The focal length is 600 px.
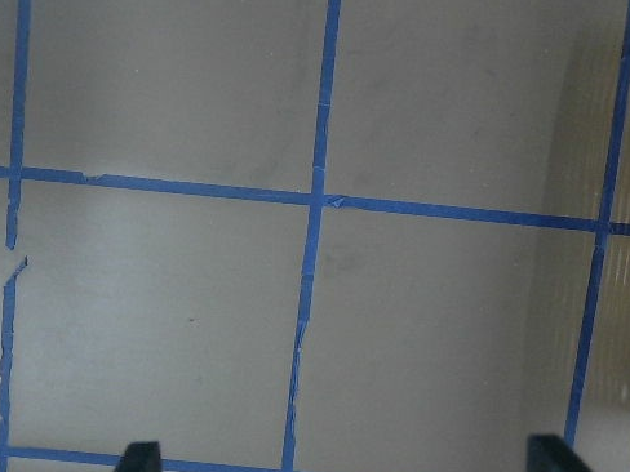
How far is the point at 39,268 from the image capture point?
0.48m

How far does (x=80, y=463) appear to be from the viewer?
0.50 metres

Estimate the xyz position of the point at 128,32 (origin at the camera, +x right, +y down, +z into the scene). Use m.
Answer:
(-0.146, -0.159, 0.464)

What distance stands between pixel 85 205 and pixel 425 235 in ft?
0.90

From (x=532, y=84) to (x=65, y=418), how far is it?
0.47m

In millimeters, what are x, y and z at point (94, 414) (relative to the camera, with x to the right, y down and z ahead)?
(-185, 150, 496)

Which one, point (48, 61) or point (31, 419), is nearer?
point (48, 61)

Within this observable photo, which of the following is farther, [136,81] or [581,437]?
[581,437]

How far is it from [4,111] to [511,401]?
0.48 m

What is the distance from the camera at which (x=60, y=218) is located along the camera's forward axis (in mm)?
478

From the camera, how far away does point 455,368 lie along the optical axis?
0.50 meters

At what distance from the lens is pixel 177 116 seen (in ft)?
1.55

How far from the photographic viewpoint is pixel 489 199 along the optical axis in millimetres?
490

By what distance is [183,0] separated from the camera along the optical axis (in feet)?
1.52

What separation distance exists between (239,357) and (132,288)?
105 mm

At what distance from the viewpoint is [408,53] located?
1.557 feet

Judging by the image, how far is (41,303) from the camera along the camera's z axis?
0.48 m

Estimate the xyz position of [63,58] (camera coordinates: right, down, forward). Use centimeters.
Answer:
(-19.7, -14.0, 46.4)

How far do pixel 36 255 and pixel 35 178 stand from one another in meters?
0.06

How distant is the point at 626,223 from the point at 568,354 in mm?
117
